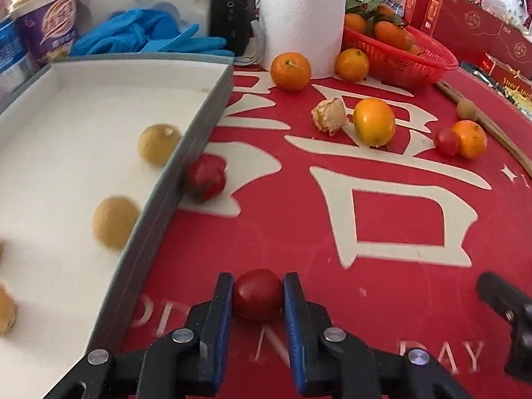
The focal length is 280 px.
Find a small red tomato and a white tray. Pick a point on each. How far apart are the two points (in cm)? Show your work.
Small red tomato: pixel (257, 290), depth ≈ 11.0 cm
White tray: pixel (61, 147), depth ≈ 17.6 cm
Gap across the image ≈ 17.2 cm
Depth gap = 17.6 - 11.0 = 6.6 cm
Total distance = sqrt(gap across the image^2 + depth gap^2) = sqrt(17.2^2 + 6.6^2) = 18.4 cm
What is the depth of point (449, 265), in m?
0.141
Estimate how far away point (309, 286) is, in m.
0.133
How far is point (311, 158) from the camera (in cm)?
18.4
